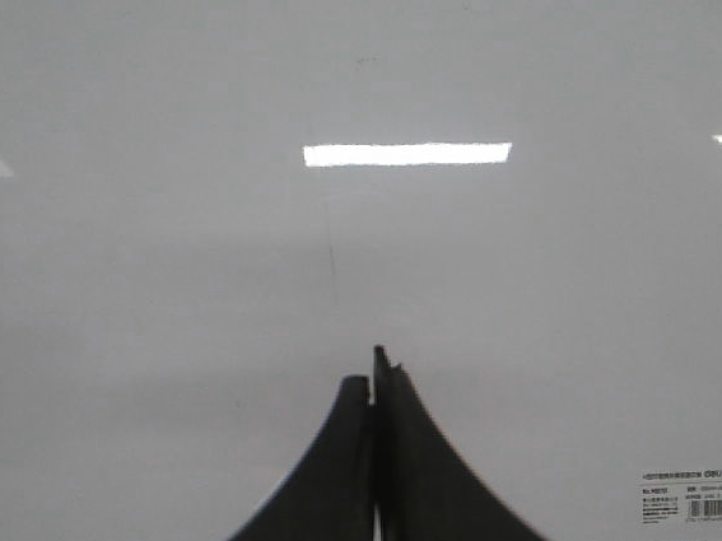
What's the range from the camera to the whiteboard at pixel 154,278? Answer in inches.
Somewhere near 12.2 in.
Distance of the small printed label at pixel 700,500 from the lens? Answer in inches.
The depth is 12.8 in.
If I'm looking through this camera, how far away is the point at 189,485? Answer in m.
0.323 m, roughly.
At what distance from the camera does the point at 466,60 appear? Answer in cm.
Somewhere near 29.9 cm.
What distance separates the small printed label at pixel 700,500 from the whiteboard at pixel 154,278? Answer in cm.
Straight line: 29.8 cm.
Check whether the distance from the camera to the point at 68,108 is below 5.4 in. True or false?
False
